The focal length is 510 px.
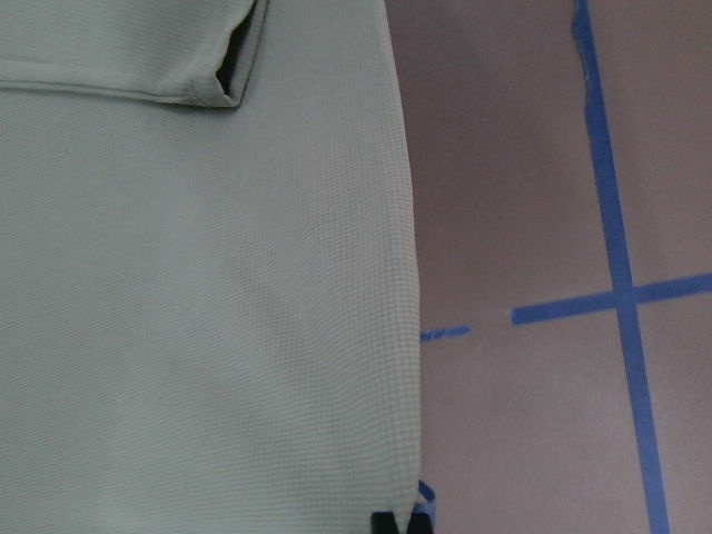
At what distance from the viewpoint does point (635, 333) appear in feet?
0.909

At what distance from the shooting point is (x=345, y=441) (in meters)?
0.184

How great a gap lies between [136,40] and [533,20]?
20.9 centimetres

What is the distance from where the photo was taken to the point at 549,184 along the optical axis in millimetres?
272

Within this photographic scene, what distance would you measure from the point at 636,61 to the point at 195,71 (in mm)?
223

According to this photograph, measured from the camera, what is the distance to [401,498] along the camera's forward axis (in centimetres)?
15.5

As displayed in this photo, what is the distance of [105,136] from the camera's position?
29.1cm

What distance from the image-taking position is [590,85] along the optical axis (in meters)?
0.260

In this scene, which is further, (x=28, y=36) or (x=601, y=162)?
(x=28, y=36)

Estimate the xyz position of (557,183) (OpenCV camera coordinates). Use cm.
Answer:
(10.6, -4.3, 27.1)

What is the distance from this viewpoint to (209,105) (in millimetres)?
275

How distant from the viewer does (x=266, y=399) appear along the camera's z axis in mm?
223

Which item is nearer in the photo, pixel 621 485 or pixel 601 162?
pixel 601 162

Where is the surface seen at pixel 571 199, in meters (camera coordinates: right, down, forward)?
(0.113, -0.035, 0.271)

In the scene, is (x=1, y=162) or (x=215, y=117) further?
(x=1, y=162)

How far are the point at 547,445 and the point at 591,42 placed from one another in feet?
0.718

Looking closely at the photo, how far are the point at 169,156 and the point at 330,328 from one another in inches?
5.88

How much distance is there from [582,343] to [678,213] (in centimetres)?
8.3

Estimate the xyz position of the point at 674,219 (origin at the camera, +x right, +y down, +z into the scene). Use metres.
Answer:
(0.163, -0.023, 0.264)

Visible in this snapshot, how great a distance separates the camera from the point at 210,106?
0.276 meters

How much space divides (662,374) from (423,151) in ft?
0.580
